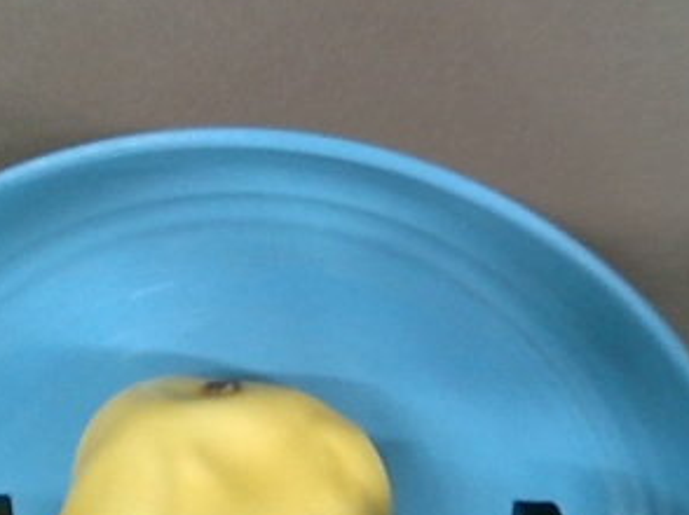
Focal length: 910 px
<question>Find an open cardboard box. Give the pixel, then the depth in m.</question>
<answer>Not in the image</answer>
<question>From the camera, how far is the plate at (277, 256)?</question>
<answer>About 0.173 m</answer>
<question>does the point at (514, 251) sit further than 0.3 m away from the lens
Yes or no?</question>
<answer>No</answer>
